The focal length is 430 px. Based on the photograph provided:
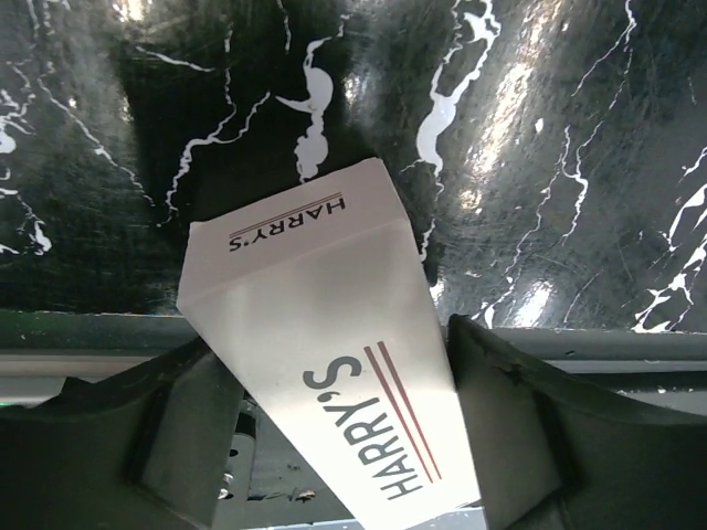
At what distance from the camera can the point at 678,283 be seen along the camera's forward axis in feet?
0.59

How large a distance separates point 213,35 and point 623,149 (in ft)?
0.40

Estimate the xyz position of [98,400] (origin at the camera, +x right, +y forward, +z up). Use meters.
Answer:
(-0.043, 0.072, -0.022)

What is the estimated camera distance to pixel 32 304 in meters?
0.13

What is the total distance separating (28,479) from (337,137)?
0.09 metres

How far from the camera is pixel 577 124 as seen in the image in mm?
123

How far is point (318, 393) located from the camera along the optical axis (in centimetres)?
11.9

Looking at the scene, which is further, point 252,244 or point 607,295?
point 607,295

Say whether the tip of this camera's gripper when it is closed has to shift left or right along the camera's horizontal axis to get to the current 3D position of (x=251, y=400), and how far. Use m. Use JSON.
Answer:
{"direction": "left", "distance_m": 0.040}

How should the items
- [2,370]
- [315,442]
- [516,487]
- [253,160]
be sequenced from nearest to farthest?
[516,487] < [253,160] < [315,442] < [2,370]

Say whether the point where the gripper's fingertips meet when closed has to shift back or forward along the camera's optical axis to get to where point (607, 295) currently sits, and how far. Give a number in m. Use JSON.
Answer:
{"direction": "forward", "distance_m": 0.026}

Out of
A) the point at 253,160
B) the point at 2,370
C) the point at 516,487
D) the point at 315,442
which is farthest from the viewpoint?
the point at 2,370

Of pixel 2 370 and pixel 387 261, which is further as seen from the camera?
pixel 2 370

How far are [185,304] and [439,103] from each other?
0.08 meters

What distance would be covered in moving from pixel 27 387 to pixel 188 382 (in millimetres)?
107

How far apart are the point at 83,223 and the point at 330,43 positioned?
3.17 inches

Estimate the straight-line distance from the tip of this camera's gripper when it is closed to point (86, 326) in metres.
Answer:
0.10

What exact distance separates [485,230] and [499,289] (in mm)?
31

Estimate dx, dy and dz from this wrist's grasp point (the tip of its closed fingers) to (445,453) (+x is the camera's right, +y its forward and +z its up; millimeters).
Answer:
(35, 6, -47)

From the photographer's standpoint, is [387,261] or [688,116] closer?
[387,261]

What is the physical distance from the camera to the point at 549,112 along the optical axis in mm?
119

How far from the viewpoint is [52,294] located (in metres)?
0.13

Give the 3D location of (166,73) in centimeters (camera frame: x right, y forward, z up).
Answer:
(-4.3, 9.6, 4.4)

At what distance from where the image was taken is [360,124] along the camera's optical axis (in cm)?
11.2

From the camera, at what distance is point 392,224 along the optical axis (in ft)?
0.31

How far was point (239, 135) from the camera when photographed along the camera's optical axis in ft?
0.35

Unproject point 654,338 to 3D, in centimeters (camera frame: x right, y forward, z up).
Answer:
(14.8, 21.1, -3.4)
